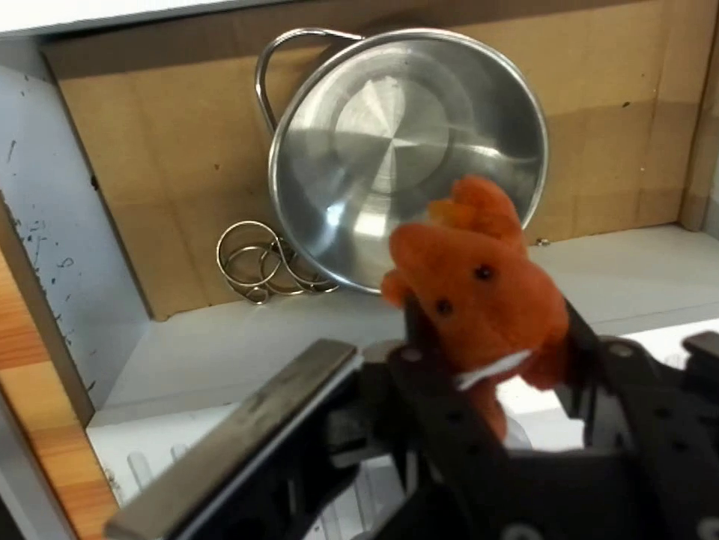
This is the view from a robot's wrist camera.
Range to the surface at x=682, y=168? Measure in m. A rough figure will do. Tell me briefly. Answer: Estimated at 0.29 m.
How far is the surface at x=92, y=472 from where the picture was taken? Measure in m. A rough figure will do. Tell me briefly. Answer: Somewhere near 0.24 m.
Please tell me the depth of the surface at x=444, y=111 as seen from the camera. Measure in m. A rough figure will do. Answer in a sentence. Answer: Its depth is about 0.26 m.
What is the range offset of the surface at x=202, y=271 behind the surface at x=333, y=186? Measure in m. A rough figure will do. Answer in a sentence. Answer: My estimate is 0.04 m.
